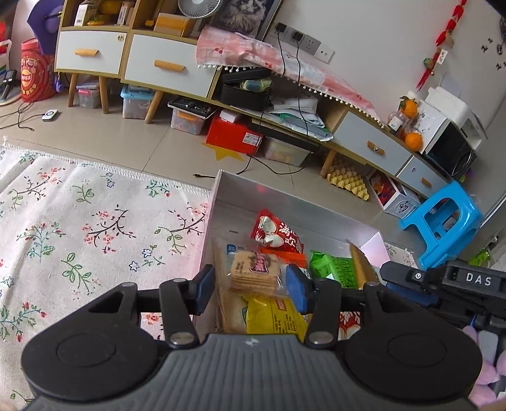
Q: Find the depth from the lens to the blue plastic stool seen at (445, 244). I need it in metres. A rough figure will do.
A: 0.92
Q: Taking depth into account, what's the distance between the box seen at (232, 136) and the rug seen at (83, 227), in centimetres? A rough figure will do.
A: 83
